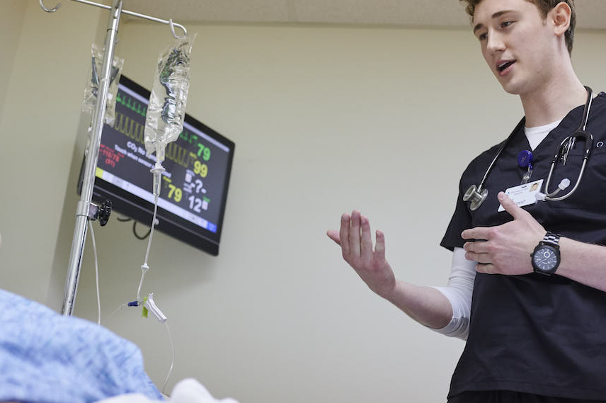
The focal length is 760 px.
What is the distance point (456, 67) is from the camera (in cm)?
325

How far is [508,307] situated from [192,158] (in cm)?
168

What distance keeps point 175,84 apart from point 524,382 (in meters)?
1.49

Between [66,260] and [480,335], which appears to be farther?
[66,260]

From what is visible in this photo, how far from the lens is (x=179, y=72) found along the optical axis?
2.44 meters

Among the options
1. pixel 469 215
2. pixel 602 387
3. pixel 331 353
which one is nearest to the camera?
pixel 602 387

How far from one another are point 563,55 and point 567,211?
44 cm

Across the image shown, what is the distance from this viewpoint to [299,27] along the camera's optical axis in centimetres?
336

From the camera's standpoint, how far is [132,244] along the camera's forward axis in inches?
120

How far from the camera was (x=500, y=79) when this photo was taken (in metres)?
1.78

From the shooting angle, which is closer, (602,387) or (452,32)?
(602,387)

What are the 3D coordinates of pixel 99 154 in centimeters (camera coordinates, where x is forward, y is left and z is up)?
(264, 72, 17)

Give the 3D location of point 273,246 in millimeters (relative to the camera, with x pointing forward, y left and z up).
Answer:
(3018, 118, -181)

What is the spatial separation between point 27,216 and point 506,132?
1.92 meters

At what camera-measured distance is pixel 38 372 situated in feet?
2.98

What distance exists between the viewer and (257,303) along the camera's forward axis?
2.94 metres

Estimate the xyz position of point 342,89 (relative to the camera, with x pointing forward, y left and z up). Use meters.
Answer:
(3.24, -0.17, 0.48)

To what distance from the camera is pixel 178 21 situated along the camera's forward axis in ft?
11.0

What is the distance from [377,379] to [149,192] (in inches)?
43.0

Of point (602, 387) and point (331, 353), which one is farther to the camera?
point (331, 353)

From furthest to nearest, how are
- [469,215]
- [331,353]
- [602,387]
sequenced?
[331,353], [469,215], [602,387]

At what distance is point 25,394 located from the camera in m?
0.86

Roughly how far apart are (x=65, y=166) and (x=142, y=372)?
1.92 meters
